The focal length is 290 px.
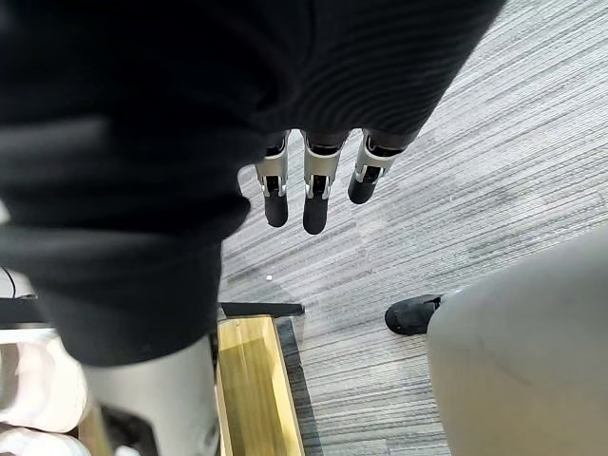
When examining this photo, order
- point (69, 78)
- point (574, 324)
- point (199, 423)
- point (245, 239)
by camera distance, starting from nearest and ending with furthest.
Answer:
point (69, 78)
point (199, 423)
point (574, 324)
point (245, 239)

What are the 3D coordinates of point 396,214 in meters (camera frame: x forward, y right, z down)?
(0.584, 0.205, -0.051)

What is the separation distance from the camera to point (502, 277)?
0.14 meters

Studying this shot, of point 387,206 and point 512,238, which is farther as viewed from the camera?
point 387,206

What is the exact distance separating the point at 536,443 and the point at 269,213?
0.495ft

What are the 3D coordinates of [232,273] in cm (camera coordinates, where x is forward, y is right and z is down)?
(79.2, -17.6, 9.3)

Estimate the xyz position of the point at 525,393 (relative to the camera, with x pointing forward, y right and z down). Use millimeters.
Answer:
(110, 90, 60)

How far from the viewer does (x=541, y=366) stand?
4.23 inches

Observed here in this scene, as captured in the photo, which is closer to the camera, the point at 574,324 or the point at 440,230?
the point at 574,324

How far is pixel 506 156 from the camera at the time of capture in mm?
505

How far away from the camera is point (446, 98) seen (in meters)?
0.57

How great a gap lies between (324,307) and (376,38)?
2.002 ft

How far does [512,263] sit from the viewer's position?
474 mm

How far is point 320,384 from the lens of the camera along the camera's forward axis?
0.61 meters

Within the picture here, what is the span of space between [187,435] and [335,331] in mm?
575

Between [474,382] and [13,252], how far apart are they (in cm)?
16.6

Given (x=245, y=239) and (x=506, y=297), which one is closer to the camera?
(x=506, y=297)

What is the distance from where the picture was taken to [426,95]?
2.75 inches

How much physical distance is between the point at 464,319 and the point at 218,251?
14.1 cm

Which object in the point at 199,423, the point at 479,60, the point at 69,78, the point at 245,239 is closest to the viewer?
the point at 69,78

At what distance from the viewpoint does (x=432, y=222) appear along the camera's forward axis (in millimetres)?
546

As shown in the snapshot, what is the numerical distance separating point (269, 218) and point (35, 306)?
0.930ft

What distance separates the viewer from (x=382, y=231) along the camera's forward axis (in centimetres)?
59.2
